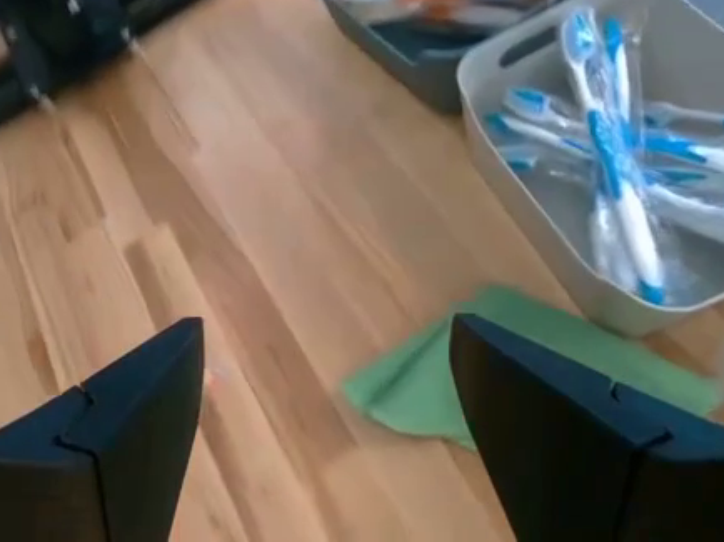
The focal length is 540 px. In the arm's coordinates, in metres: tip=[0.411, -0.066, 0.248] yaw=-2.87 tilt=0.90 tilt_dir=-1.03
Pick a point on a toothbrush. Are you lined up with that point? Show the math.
Toothbrush: at (581, 50)
Spot straight below the gripper: (438, 463)
Error right in the image ≈ 0.121 m
Error up in the image ≈ 0.225 m
Image right, in the arm's axes = (cos(yaw), sin(yaw)) = (cos(-2.87), sin(-2.87)) = (-0.963, -0.268)
Image up, in the arm's axes = (-sin(yaw), cos(yaw)) = (0.268, -0.963)
Move = error right × image right + error up × image up = 0.121 × (-0.963, -0.268) + 0.225 × (0.268, -0.963) = (-0.056, -0.249) m
Goal = tip + move = (0.411, -0.066) + (-0.056, -0.249) = (0.355, -0.315) m
Length of the move = √((-0.056)² + (-0.249)²) = 0.255 m
Lined up (within 0.02 m)? 0.255 ≥ 0.02, so no
